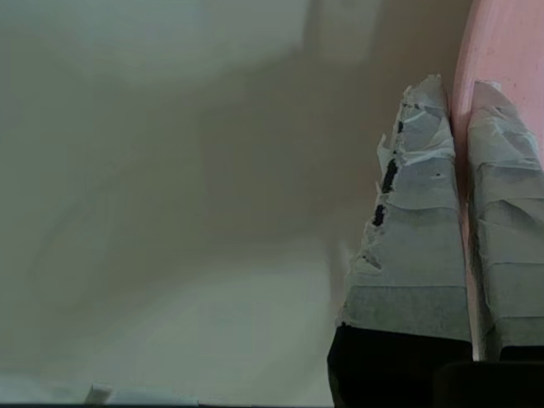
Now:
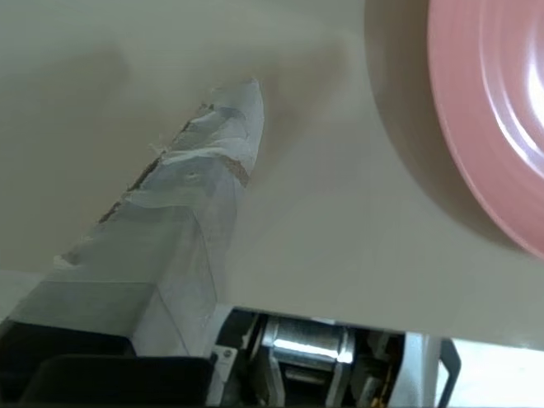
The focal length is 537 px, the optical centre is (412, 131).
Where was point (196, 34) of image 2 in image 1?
[159, 62]
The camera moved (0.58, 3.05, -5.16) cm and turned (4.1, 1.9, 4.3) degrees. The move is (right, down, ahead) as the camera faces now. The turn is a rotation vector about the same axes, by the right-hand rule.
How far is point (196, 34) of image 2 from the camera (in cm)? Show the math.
In image 1: (159, 62)
Lens distortion: small
Without the rotation = (159, 62) rotated by (-4.1, -1.9, -4.3) degrees = (135, 120)
Shift in y = 120 − 34 = 86 px
Pixels from centre = 120 − 131 = -11 px
Depth = (focal length × move down − pixels from centre × move ahead) ÷ shift = (537 × 3.05 − (-11) × (-5.16)) ÷ 86 = (1637.85 − 56.76) ÷ 86 = 1581.09 ÷ 86 = 18.4 cm
